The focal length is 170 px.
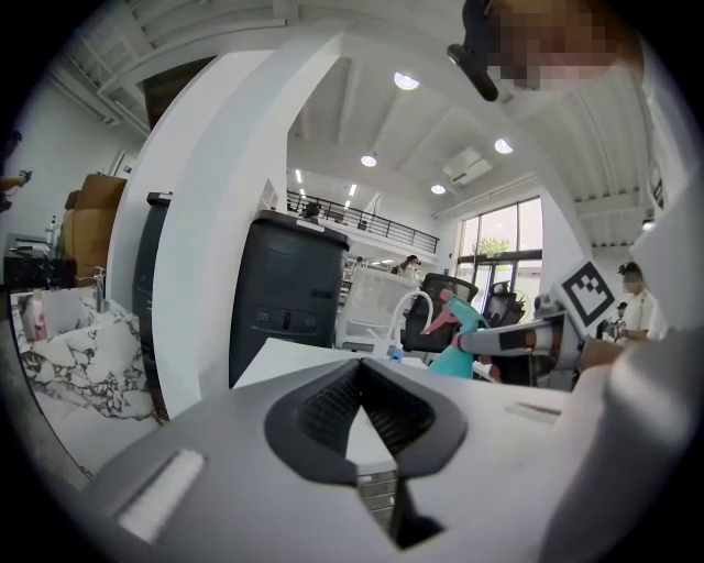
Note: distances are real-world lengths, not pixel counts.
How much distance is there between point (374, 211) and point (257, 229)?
6325 millimetres

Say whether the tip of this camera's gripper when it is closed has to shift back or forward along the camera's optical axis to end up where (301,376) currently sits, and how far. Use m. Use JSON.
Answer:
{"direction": "back", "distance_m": 0.029}

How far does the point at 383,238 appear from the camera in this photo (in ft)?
21.200

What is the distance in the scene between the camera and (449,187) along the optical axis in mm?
5332

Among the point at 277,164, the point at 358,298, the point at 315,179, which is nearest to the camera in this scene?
the point at 358,298

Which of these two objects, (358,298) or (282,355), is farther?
(358,298)

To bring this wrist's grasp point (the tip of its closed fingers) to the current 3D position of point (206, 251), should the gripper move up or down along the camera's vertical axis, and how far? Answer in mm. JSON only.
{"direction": "up", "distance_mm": 135}

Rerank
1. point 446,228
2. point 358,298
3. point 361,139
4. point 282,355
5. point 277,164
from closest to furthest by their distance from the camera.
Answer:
point 282,355 < point 358,298 < point 277,164 < point 361,139 < point 446,228

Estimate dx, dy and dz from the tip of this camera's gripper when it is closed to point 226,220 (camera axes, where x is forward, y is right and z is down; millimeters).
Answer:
(319, -409, -241)

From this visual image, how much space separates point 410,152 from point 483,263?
4.601m

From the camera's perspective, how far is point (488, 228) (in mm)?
4876

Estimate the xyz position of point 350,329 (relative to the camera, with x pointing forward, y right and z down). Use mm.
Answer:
(1044, -22, 320)

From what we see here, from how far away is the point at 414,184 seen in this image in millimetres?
6076

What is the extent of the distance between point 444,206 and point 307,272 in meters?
7.448

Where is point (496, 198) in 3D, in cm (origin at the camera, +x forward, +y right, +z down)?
(423.7, 485.2, -277.5)

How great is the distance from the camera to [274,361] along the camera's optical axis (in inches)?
19.08

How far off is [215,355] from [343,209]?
6.507 m

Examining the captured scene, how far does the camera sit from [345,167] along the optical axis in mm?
5445

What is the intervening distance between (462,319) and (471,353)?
47 millimetres

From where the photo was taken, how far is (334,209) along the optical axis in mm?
6130

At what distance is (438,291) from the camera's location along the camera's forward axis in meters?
1.081

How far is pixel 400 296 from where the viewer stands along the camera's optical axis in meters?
1.094

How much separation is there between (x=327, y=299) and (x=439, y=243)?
7.427 metres

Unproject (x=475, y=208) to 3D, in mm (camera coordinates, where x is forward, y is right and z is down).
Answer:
(5148, 4621, -2719)

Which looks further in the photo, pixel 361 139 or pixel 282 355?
pixel 361 139

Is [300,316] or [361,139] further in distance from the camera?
[361,139]

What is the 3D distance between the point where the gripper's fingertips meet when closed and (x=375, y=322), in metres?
1.051
